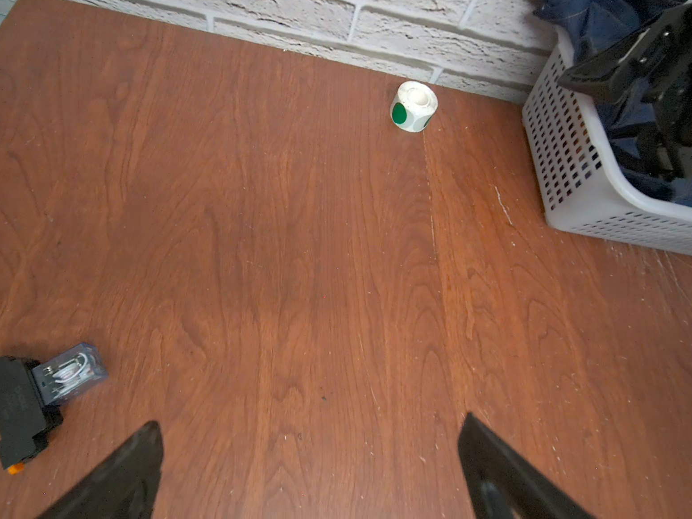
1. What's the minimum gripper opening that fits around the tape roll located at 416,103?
Maybe 5.2 cm.
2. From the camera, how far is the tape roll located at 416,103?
Estimated at 38.3 cm.
